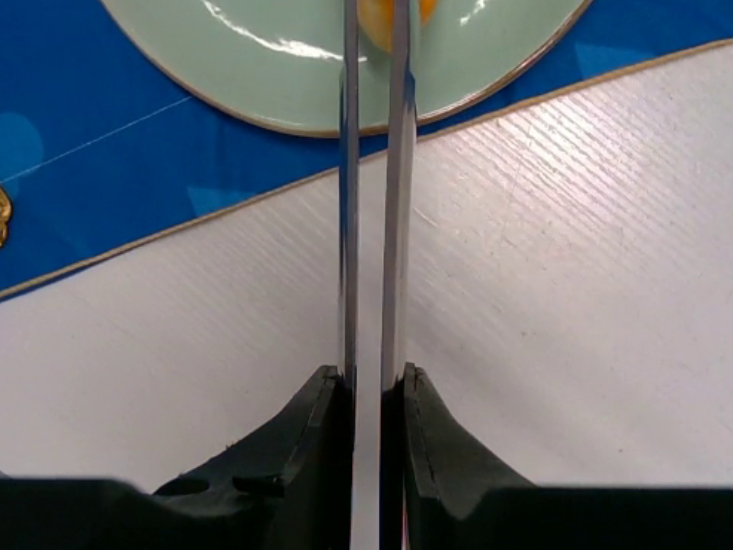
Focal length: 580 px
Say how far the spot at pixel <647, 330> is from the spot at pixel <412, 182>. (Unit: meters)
0.110
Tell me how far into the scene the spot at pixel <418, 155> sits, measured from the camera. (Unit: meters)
0.224
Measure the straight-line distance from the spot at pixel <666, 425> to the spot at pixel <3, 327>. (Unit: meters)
0.283
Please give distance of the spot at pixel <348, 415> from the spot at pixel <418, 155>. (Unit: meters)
0.133
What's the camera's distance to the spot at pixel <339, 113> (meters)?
0.209
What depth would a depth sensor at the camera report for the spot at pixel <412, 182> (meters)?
0.226
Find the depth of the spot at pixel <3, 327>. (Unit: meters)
0.256
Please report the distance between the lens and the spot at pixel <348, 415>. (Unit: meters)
0.117
